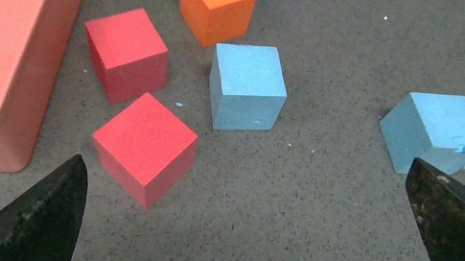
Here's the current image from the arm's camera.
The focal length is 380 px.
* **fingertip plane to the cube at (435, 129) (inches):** 8.0
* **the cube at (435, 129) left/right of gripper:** right
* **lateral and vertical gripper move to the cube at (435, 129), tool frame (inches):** right: 7.6 and down: 4.9
